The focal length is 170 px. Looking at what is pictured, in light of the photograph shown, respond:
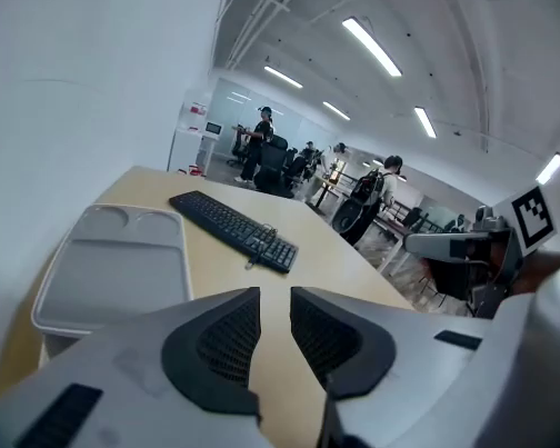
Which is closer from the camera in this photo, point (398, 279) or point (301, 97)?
point (398, 279)

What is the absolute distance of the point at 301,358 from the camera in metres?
0.263

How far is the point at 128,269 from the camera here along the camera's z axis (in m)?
0.178

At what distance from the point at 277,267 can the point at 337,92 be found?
6.450 metres

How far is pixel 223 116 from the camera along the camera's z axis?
4.206 meters

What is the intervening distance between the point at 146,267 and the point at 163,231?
0.086 metres

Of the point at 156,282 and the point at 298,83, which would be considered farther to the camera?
the point at 298,83

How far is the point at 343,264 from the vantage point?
620 mm

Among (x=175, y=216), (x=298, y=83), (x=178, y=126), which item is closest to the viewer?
(x=175, y=216)

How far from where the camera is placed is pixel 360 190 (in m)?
1.980

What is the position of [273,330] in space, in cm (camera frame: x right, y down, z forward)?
(-1.0, 20.2, 29.4)

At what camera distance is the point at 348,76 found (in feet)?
11.190

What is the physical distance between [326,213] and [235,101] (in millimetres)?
4120

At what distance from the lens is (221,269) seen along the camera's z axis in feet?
1.209

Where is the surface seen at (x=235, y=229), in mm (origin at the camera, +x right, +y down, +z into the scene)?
(-133, 18, 489)

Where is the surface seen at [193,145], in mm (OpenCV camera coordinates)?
(-929, -840, 1559)

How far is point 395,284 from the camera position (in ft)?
7.546

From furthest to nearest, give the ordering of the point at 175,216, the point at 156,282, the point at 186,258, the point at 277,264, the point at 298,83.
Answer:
the point at 298,83 → the point at 277,264 → the point at 175,216 → the point at 186,258 → the point at 156,282

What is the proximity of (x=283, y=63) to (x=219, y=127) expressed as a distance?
3.252 m

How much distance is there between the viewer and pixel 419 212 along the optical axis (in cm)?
360.6

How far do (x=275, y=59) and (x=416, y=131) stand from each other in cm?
464.4

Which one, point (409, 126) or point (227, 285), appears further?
point (409, 126)

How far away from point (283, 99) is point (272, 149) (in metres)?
3.666
